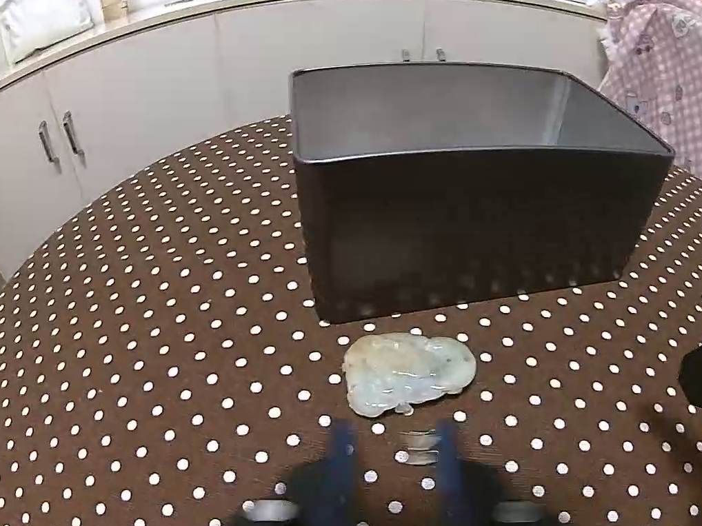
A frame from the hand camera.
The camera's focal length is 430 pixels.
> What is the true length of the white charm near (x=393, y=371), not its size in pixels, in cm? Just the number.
4.2
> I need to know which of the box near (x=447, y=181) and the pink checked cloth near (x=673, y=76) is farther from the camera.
pink checked cloth
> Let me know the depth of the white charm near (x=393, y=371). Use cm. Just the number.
13.6
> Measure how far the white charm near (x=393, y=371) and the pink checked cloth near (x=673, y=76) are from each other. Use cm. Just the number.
88.6
